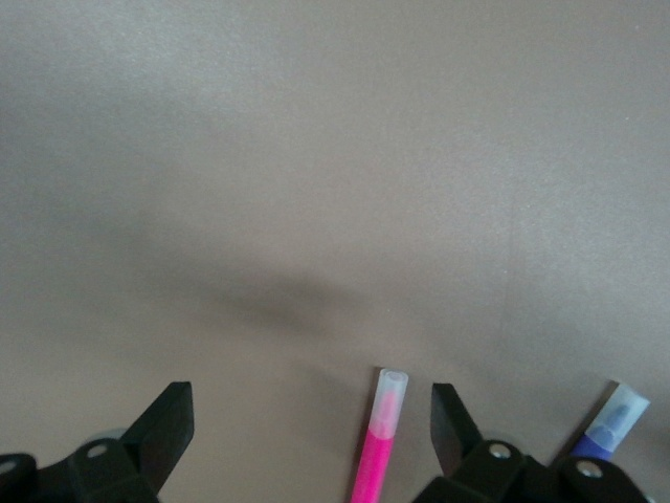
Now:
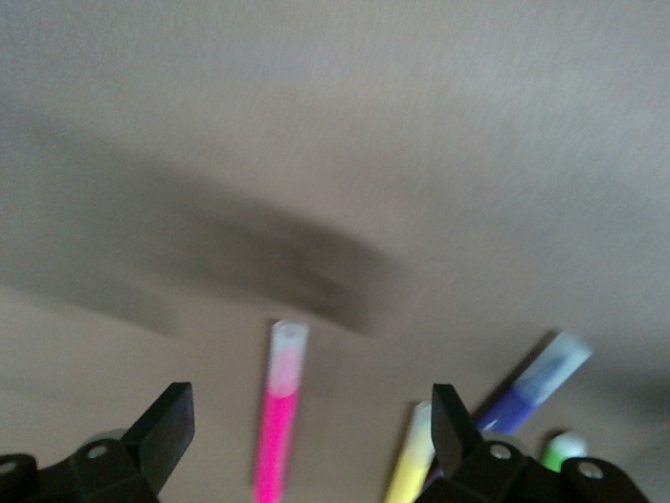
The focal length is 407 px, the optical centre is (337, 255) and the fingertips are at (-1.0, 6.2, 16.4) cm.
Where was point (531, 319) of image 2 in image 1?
[592, 368]
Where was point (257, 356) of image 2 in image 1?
[360, 402]
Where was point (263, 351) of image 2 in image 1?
[367, 398]
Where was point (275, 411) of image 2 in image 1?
[376, 453]
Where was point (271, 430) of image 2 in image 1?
[370, 472]
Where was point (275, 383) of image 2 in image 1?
[378, 425]
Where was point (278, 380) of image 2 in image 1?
[381, 423]
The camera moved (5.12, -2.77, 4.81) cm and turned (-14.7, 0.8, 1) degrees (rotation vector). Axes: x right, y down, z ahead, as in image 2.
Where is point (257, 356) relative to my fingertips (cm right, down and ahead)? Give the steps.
Match in image 1: (360, 402)
Lens distortion: small
Without the rotation = (360, 402) rotated by (14.7, -0.8, -1) degrees = (355, 291)
Disparity in x = 355 - 257 = 98 px
Pixels from centre = 355 - 337 = 18 px
Depth = (focal length · move right - pixels from centre · move ahead) / disparity = (407 · 5.12 - 18 · 4.81) / 98 = (2083.84 - 86.58) / 98 = 1997.26 / 98 = 20.4 cm
Right of the camera = (x - centre x) · depth / focal length = (257 - 337) · 20.4 / 407 = -4.0 cm
Down from the camera = (y - centre y) · depth / focal length = (356 - 255) · 20.4 / 407 = 5.1 cm
Offset = (right, down, depth) - fingertips = (-4.0, 5.1, 20.4) - (-1.0, 6.2, 16.4) = (-3.0, -1.1, 4.0) cm
If I closed now, would that point be between the fingertips? no
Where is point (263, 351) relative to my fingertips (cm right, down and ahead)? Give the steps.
Match in image 1: (367, 398)
Lens distortion: small
Without the rotation = (367, 398) rotated by (14.7, -0.8, -1) degrees = (361, 288)
Disparity in x = 361 - 263 = 98 px
Pixels from centre = 361 - 337 = 24 px
Depth = (focal length · move right - pixels from centre · move ahead) / disparity = (407 · 5.12 - 24 · 4.81) / 98 = (2083.84 - 115.44) / 98 = 1968.4 / 98 = 20.1 cm
Right of the camera = (x - centre x) · depth / focal length = (263 - 337) · 20.1 / 407 = -3.7 cm
Down from the camera = (y - centre y) · depth / focal length = (351 - 255) · 20.1 / 407 = 4.7 cm
Offset = (right, down, depth) - fingertips = (-3.7, 4.7, 20.1) - (-1.0, 6.2, 16.4) = (-2.7, -1.5, 3.7) cm
If I closed now, would that point be between the fingertips? no
